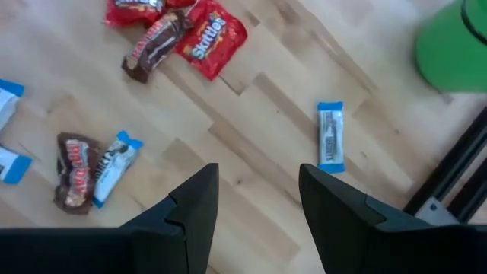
the brown candy bar seen at <78, 147> lateral side relative to the gripper: Left.
end effector approach offset of the brown candy bar seen at <78, 147>: 13.9 cm.
